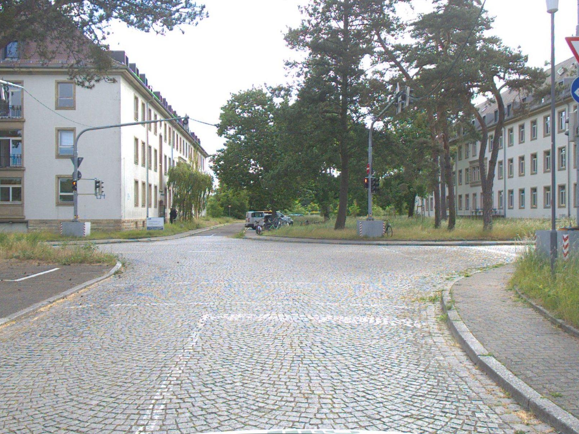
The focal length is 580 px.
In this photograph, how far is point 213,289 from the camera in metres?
11.8

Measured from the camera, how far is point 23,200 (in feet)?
145

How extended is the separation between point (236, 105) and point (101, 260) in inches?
1591

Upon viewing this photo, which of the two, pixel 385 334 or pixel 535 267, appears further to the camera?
pixel 535 267

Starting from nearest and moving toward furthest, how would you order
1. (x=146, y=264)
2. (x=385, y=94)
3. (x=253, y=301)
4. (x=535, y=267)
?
(x=253, y=301) → (x=535, y=267) → (x=146, y=264) → (x=385, y=94)

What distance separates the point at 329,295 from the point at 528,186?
59380 millimetres

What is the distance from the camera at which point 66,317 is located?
30.4 ft

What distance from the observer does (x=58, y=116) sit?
44245 millimetres

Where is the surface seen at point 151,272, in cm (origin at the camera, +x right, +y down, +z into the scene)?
(-379, 145, 1603)

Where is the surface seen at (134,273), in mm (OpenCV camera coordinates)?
(-4211, 1458, 15841)

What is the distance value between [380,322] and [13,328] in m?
5.42

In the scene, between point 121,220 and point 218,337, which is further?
point 121,220

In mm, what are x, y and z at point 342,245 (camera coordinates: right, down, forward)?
(2557, 1293, 28204)

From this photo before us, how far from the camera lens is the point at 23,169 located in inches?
1736

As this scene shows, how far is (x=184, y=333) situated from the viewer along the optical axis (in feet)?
24.8

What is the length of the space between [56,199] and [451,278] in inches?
1452

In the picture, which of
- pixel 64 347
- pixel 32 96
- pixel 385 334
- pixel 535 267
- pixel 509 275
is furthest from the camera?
pixel 32 96

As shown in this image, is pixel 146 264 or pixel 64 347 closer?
pixel 64 347

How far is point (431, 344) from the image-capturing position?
734 cm

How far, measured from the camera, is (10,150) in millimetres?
46891

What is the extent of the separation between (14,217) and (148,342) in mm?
41710

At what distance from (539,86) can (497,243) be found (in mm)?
8395

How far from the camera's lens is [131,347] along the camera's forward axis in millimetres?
7055
